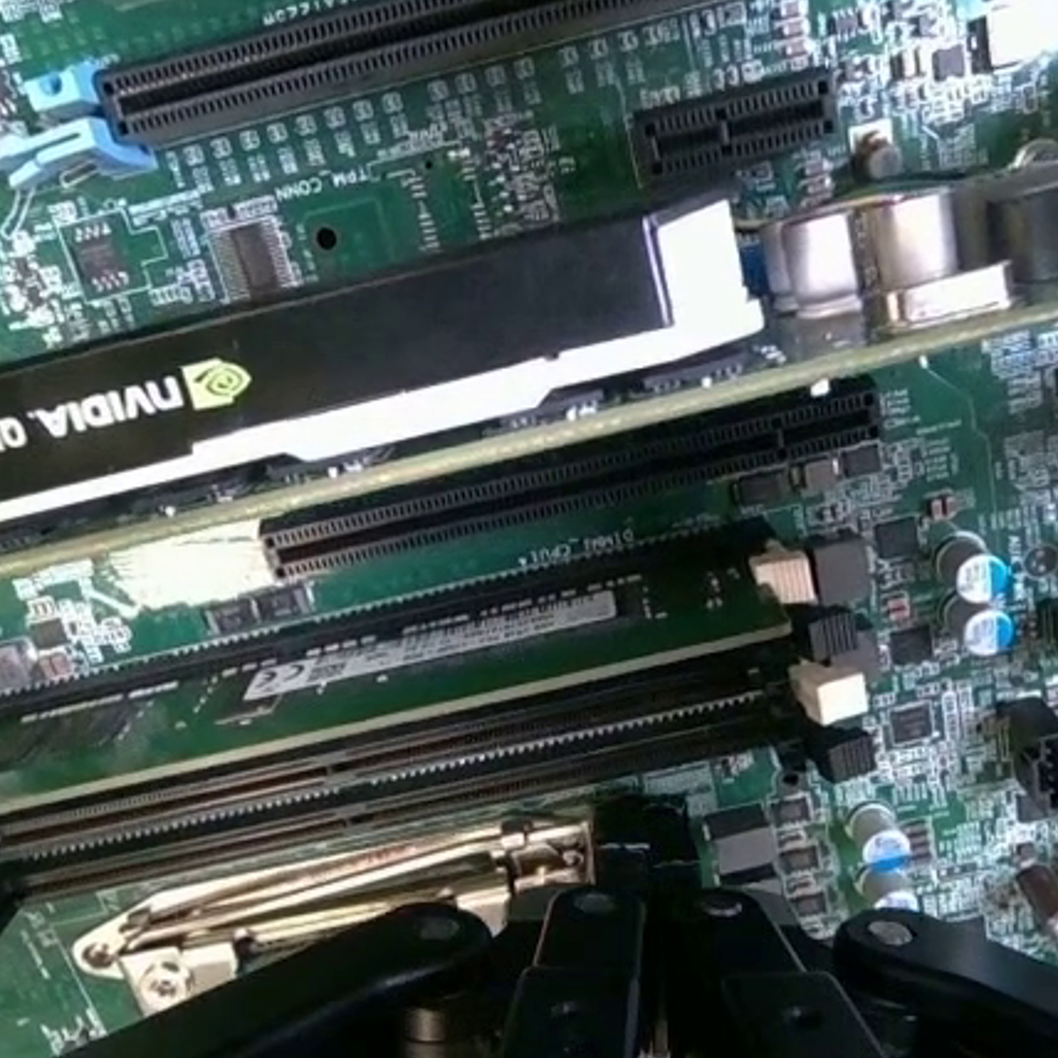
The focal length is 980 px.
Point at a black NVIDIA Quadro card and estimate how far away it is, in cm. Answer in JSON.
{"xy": [461, 339], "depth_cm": 7.0}
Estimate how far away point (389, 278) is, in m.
0.069
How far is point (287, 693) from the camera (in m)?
0.134
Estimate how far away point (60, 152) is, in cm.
11.4
